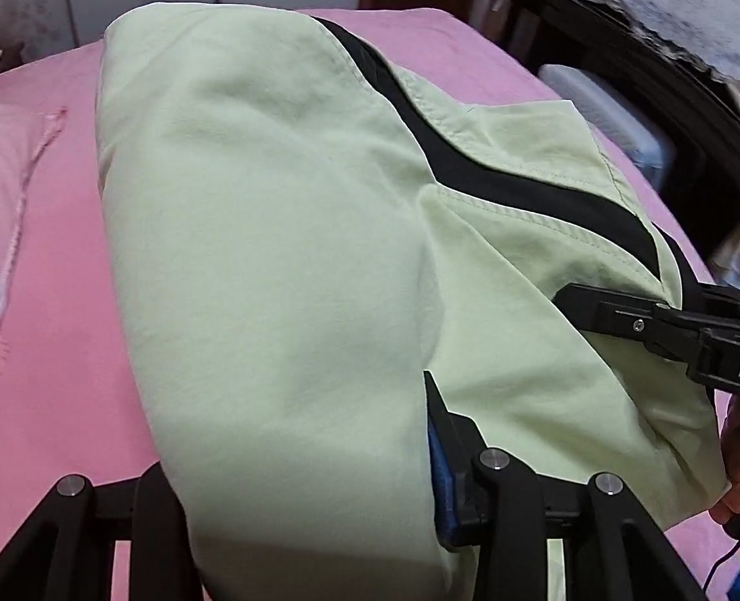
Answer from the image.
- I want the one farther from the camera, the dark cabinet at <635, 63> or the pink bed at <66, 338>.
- the dark cabinet
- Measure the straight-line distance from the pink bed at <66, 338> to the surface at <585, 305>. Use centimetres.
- 47.9 cm
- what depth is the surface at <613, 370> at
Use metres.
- 0.152 m
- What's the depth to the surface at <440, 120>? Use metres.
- 0.181 m
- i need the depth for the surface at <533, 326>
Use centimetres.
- 15.5 cm
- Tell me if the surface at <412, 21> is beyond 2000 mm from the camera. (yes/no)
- no
